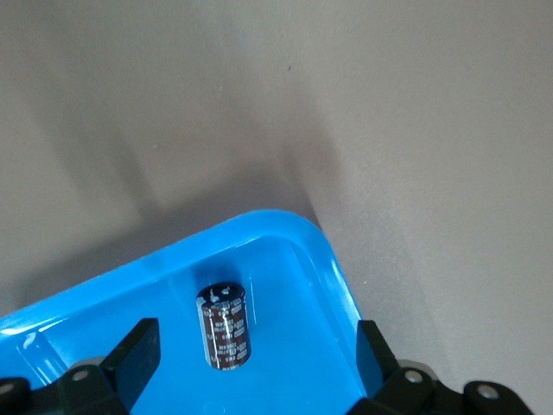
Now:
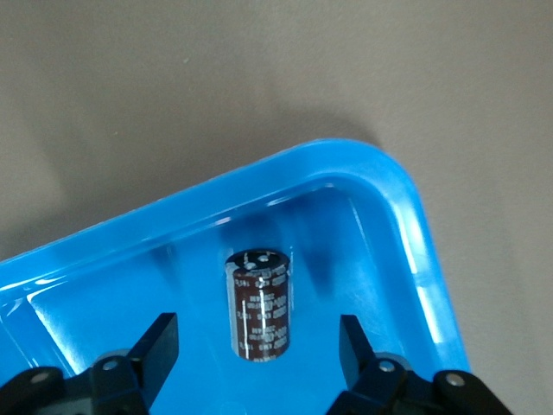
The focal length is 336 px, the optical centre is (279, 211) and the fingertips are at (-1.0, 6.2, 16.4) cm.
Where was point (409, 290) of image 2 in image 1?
[336, 311]
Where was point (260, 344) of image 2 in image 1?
[226, 357]
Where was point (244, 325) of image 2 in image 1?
[213, 343]
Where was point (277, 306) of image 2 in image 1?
[237, 328]
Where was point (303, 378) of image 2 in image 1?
[266, 379]
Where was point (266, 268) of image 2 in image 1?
[226, 301]
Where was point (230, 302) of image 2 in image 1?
[201, 327]
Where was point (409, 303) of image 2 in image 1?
[338, 319]
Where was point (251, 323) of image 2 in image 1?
[218, 342]
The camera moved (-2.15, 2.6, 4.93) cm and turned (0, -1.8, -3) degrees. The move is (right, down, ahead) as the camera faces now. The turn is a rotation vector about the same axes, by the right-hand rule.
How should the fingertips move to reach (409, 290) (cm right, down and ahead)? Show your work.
Match in image 1: (336, 311)
Lens distortion: small
With the camera's turn undone = (336, 311) rotated by (0, 1.8, 3) degrees = (342, 315)
Disparity in x = 342 - 409 = -67 px
Pixels from centre = 342 - 279 = 63 px
Depth = (focal length × move right - pixels from centre × move ahead) / disparity = (336 × (-2.15) - 63 × 4.93) / (-67) = (-722.4 - 310.59) / (-67) = -1032.99 / (-67) = 15.4 cm
Right of the camera = (x - centre x) × depth / focal length = (409 - 279) × 15.4 / 336 = 6.0 cm
Down from the camera = (y - centre y) × depth / focal length = (290 - 211) × 15.4 / 336 = 3.6 cm
From the fingertips = (right, down, depth) - fingertips = (6.0, 3.6, 15.4) - (-1.0, 6.2, 16.4) = (7.0, -2.6, -1.0) cm
Is that point where the fingertips would close? no
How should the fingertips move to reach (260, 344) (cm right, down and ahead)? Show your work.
Match in image 1: (226, 357)
Lens distortion: small
With the camera's turn undone = (226, 357) rotated by (0, 1.8, 3) degrees = (229, 354)
Disparity in x = 229 - 260 = -31 px
Pixels from centre = 229 - 279 = -50 px
Depth = (focal length × move right - pixels from centre × move ahead) / disparity = (336 × (-2.15) - (-50) × 4.93) / (-31) = (-722.4 - (-246.5)) / (-31) = -475.9 / (-31) = 15.4 cm
Right of the camera = (x - centre x) × depth / focal length = (260 - 279) × 15.4 / 336 = -0.9 cm
Down from the camera = (y - centre y) × depth / focal length = (344 - 211) × 15.4 / 336 = 6.1 cm
From the fingertips = (right, down, depth) - fingertips = (-0.9, 6.1, 15.4) - (-1.0, 6.2, 16.4) = (0.1, -0.1, -1.0) cm
Is that point where the fingertips would close? yes
